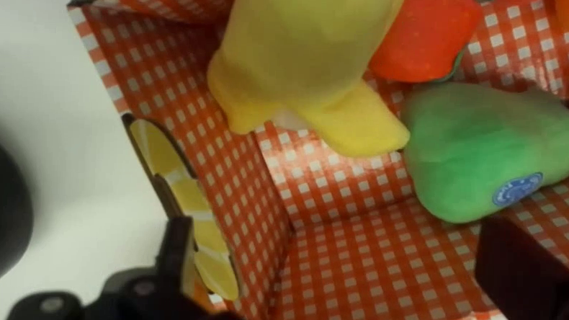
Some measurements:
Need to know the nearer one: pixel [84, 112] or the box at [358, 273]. box at [358, 273]
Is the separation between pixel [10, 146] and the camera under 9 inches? Nope
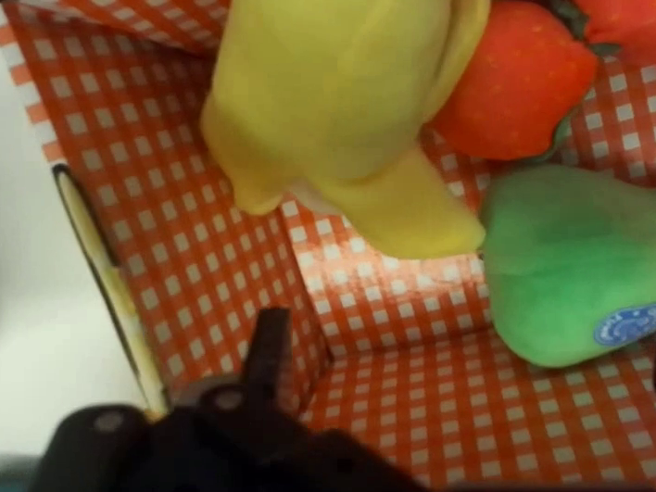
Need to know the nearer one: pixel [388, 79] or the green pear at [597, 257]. pixel [388, 79]
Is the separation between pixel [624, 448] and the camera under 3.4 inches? Nope
